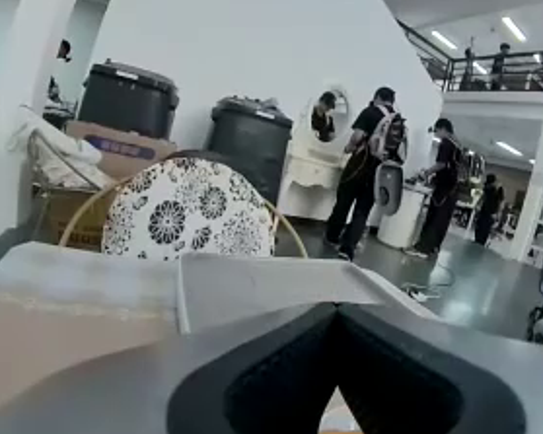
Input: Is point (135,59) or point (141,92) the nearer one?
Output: point (141,92)
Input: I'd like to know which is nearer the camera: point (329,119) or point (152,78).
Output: point (152,78)
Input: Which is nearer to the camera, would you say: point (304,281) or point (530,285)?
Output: point (304,281)
